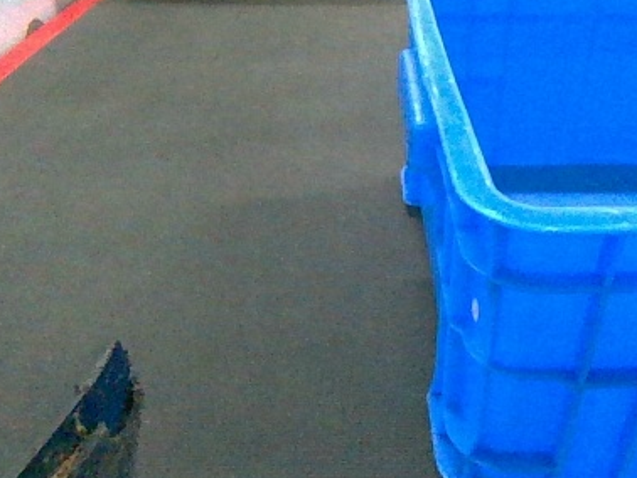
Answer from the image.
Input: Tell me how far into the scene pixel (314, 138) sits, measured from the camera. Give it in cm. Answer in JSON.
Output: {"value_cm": 65.3}
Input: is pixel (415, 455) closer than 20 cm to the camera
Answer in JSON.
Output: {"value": false}
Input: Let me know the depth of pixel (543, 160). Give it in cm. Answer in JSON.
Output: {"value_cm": 55.8}
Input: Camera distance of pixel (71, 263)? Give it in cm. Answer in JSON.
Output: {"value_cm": 49.8}
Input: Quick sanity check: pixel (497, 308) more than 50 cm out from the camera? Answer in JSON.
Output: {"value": false}
